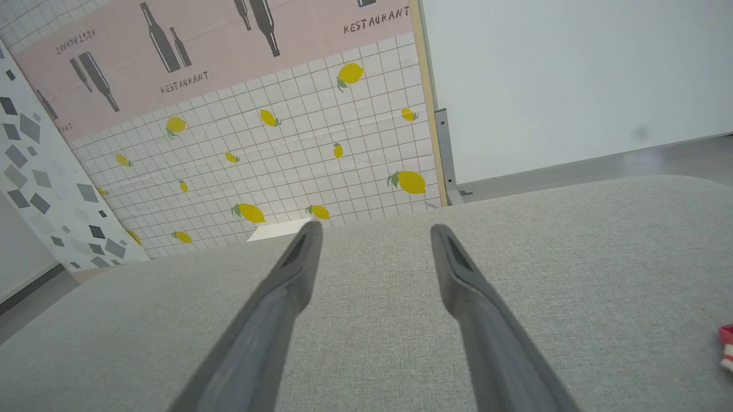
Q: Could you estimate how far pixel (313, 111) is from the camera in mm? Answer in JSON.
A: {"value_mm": 846}
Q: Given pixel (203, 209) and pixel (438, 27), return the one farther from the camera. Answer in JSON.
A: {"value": "pixel (203, 209)"}
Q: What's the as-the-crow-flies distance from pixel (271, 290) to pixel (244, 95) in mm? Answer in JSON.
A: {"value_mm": 910}
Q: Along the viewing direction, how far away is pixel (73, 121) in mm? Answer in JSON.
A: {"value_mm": 937}
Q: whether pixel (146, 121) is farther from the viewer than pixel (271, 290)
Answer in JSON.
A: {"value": true}
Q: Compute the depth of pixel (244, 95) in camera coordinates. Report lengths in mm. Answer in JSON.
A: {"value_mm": 844}
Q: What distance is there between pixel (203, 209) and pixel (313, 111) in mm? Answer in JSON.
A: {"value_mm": 589}
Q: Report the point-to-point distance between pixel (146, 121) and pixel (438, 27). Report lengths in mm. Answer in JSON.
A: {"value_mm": 990}
